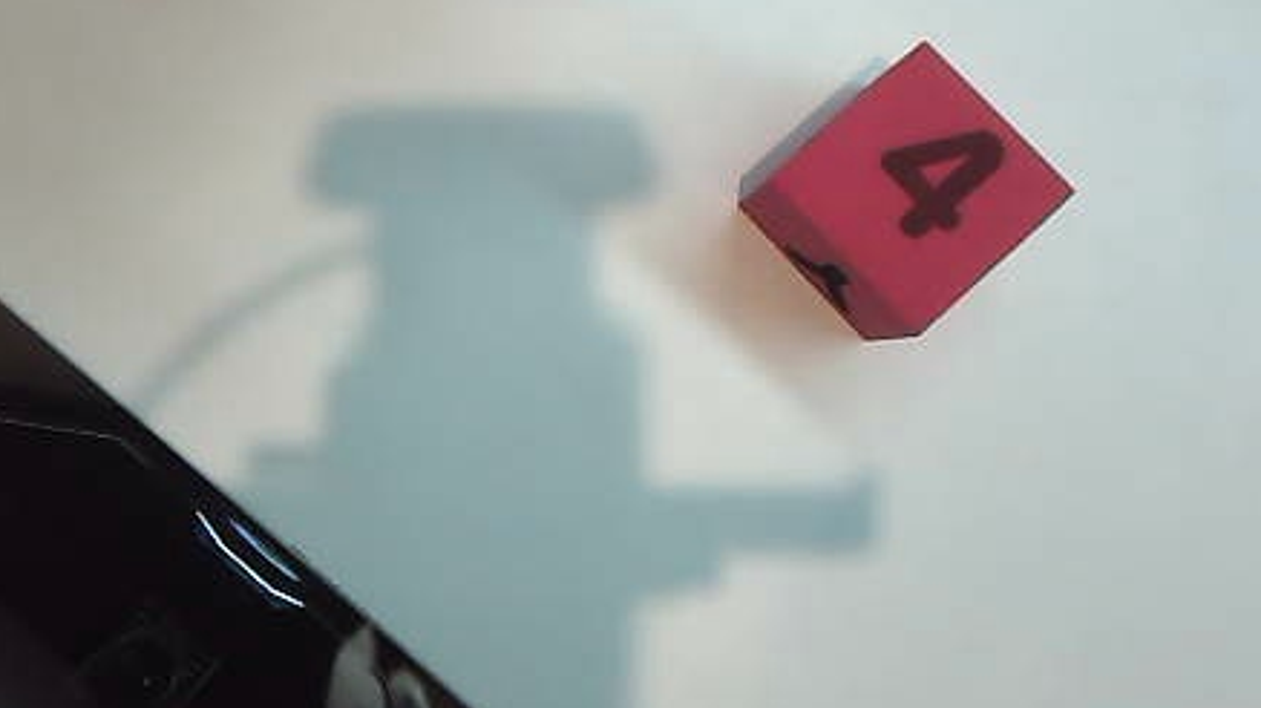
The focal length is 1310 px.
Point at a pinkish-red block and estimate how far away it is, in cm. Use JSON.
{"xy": [914, 188], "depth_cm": 30.7}
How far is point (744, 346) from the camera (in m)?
0.353
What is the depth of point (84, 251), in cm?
35.9
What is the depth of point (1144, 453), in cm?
34.8
